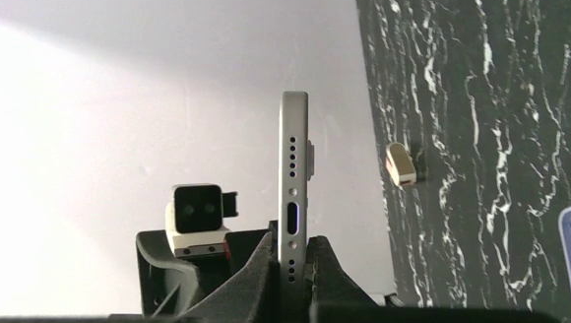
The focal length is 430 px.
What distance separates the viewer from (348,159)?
2.604 feet

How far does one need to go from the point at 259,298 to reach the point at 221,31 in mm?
750

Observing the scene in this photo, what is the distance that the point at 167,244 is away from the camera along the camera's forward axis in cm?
32.0

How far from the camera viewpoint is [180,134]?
775mm

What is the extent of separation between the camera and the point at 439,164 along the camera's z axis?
1.688 ft

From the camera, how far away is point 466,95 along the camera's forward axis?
43.2 cm

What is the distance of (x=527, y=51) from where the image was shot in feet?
1.084

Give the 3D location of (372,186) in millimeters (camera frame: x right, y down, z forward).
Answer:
(165, 48, 795)

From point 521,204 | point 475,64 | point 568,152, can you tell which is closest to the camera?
point 568,152

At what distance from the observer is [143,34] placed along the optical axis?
775mm

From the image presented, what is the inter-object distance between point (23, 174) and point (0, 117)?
0.330 feet

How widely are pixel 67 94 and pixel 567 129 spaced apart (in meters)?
0.745

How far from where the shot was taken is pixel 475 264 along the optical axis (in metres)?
0.453

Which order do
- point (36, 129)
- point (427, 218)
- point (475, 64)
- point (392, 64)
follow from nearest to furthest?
point (475, 64), point (427, 218), point (392, 64), point (36, 129)

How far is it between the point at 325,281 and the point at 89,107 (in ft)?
2.495

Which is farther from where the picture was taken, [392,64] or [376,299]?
[376,299]

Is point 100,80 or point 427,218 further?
point 100,80

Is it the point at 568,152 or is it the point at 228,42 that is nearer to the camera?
the point at 568,152

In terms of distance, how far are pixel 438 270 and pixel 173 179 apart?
1.543ft

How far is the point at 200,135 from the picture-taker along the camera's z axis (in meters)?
0.777

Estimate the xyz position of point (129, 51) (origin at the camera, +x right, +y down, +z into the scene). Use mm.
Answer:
(-266, -187, 772)

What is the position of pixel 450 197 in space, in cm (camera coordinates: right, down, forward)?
(19.8, 4.3, 49.6)

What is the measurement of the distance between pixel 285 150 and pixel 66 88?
0.756m
